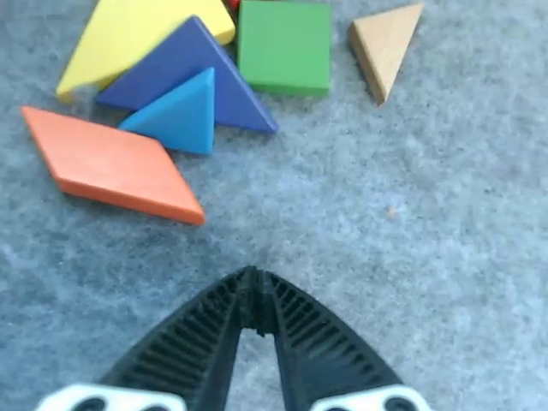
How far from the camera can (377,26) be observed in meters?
0.15

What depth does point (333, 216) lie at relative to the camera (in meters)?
0.14

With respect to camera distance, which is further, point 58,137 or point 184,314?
point 58,137

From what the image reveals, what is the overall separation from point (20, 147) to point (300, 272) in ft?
0.34

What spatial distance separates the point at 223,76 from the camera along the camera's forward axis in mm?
130

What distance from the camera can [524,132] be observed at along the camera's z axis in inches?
6.24

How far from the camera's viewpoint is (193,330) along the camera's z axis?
0.314 feet

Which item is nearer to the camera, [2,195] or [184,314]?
[184,314]

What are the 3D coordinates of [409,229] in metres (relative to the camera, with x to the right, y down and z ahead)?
(0.047, 0.009, 0.145)

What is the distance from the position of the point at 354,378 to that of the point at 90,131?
0.11 metres

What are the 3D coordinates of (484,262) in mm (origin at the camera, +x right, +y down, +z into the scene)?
(76, 21, 147)

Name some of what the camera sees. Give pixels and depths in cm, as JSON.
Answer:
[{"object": "orange parallelogram", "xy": [112, 165], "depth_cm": 12.4}]

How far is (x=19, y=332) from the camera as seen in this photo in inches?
4.80

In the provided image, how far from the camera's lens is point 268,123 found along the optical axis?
13.9 cm

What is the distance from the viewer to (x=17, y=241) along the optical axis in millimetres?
126

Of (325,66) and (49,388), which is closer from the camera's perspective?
(49,388)

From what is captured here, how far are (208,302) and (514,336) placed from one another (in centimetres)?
11.4

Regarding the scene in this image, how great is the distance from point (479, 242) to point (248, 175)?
0.09 meters
